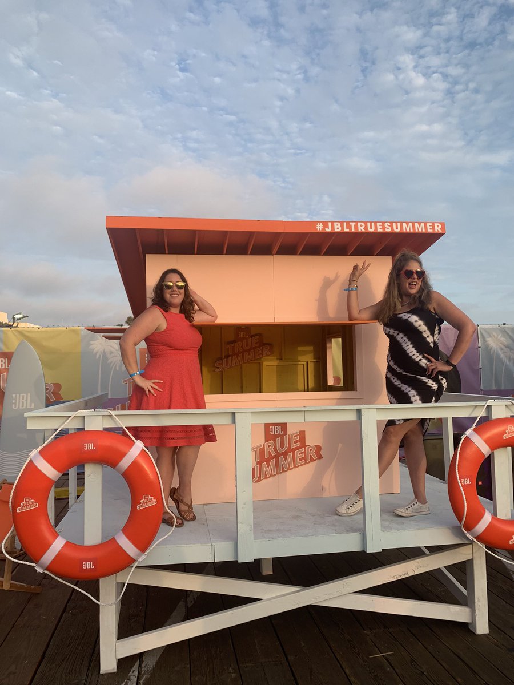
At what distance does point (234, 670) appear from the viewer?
226 cm

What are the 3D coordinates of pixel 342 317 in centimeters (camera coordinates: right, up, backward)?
(69, 20, -369)

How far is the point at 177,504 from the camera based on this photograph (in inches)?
111

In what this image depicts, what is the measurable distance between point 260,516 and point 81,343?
19.3ft

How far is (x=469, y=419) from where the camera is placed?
22.6ft

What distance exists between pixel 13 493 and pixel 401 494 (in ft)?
8.55

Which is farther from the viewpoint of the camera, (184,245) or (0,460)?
(0,460)

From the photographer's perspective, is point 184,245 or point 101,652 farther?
point 184,245

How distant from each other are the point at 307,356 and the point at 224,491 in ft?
4.32

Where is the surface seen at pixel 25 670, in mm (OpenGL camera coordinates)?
(-1155, -1636, -2309)

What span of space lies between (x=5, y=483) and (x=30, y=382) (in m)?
1.50

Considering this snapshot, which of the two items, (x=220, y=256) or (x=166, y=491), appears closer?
(x=166, y=491)

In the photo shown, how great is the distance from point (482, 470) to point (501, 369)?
3.22 metres

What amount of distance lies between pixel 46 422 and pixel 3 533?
1.82 meters

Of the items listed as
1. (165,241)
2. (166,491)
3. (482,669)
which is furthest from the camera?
(165,241)

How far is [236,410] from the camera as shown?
2.34 meters

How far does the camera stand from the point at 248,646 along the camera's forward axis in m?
2.48

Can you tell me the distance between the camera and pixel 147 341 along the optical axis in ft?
9.43

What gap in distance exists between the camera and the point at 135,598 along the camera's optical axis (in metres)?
3.20

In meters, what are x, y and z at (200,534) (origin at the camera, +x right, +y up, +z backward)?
(-0.31, -1.04, -2.51)

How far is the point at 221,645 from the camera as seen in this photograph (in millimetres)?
2498

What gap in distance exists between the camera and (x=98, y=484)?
221cm

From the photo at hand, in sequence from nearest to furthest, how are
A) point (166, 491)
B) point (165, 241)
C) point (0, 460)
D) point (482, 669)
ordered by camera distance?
point (482, 669) < point (166, 491) < point (165, 241) < point (0, 460)
